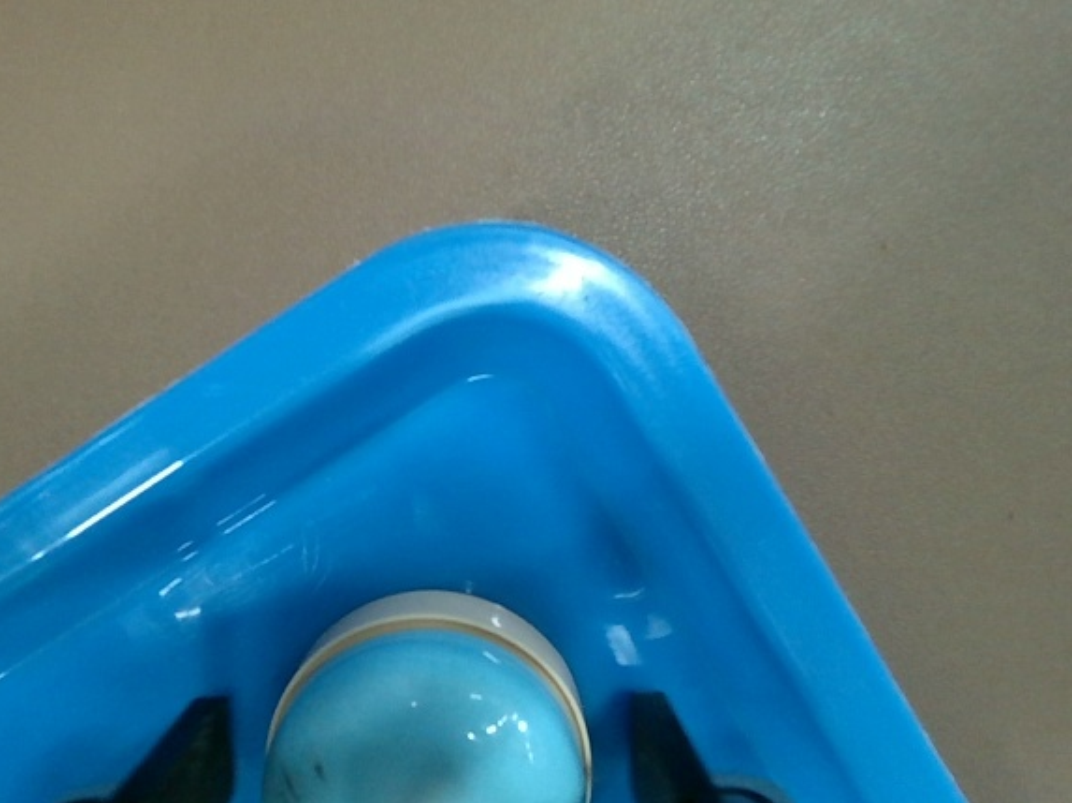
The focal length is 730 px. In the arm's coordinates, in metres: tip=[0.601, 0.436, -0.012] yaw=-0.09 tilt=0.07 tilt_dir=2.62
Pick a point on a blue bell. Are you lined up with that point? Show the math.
Blue bell: at (427, 747)
Spot straight below the gripper: (429, 712)
Gap right in the image ≈ 0.006 m
Gap up in the image ≈ 0.015 m (as if seen from straight overhead; perspective puts the point's pixel below the landing spot)
Image right, in the arm's axes = (cos(yaw), sin(yaw)) = (cos(-0.09), sin(-0.09)) = (0.996, -0.090)
Image up, in the arm's axes = (-sin(yaw), cos(yaw)) = (0.090, 0.996)
Move = gap right * image right + gap up * image up = 0.006 * (0.996, -0.090) + 0.015 * (0.090, 0.996) = (0.007, 0.014) m
Goal = tip + move = (0.601, 0.436) + (0.007, 0.014) = (0.608, 0.450) m
Distance to move = sqrt(0.007^2 + 0.014^2) = 0.016 m
Lined up (within 0.02 m)? 0.016 < 0.02, so yes
